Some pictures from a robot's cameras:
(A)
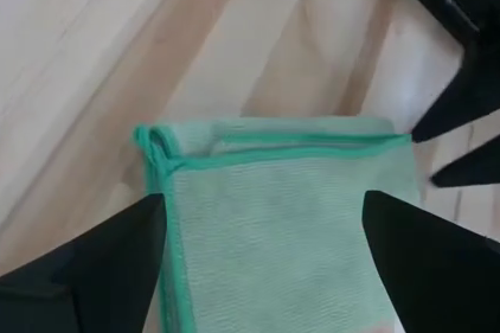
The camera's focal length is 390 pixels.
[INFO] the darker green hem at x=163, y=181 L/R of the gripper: left
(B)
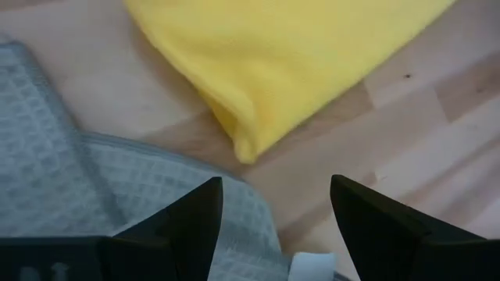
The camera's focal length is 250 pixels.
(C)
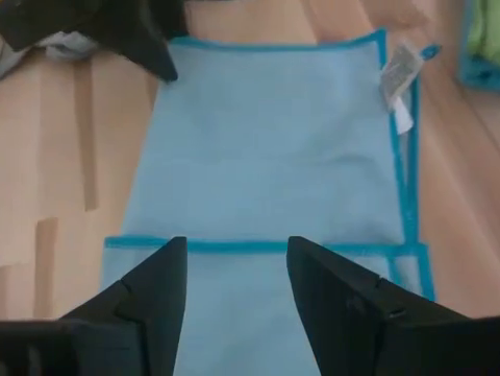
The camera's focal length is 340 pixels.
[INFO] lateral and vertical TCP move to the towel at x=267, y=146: right 3.0 cm / up 0.3 cm
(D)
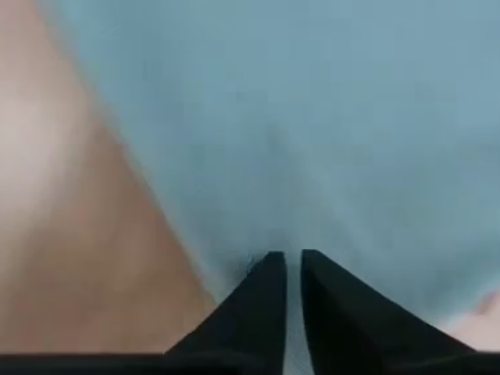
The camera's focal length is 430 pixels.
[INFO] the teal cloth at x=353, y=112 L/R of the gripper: right
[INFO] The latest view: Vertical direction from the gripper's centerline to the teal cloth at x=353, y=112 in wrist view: up
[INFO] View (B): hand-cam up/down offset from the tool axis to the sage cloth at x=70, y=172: up 0.2 cm
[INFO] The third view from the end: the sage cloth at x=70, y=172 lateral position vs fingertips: left 9.6 cm
